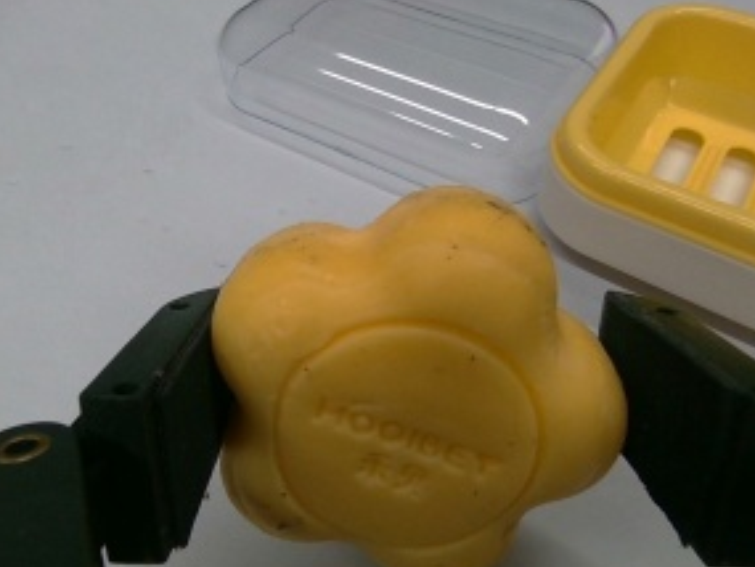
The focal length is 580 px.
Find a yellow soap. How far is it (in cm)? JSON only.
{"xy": [430, 417], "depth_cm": 7.3}
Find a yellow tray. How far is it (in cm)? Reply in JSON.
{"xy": [743, 136], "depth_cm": 18.0}
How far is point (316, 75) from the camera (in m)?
0.225
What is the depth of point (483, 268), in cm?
6.7
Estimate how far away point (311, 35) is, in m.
0.241
